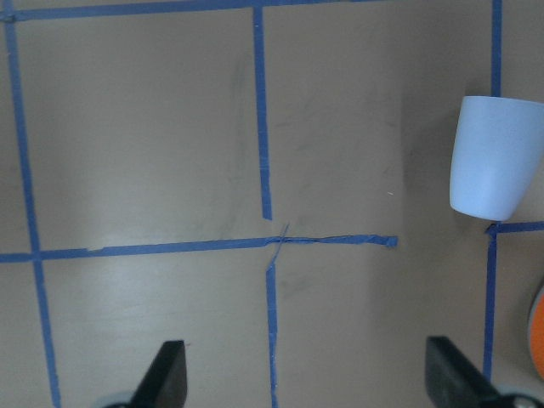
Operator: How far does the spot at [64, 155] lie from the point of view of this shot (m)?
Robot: The range from the camera to the spot at [64, 155] is 0.401 m.
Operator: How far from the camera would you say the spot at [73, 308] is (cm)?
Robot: From the lens, the spot at [73, 308] is about 42.5 cm away.
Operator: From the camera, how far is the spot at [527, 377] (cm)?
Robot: The spot at [527, 377] is at a depth of 44.7 cm.
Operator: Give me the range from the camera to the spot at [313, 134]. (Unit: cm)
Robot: The camera sees the spot at [313, 134] at a depth of 40.2 cm.
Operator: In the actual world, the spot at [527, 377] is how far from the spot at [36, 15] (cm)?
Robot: Going straight from the spot at [527, 377] to the spot at [36, 15] covers 64.8 cm.
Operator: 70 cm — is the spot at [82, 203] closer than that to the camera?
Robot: yes
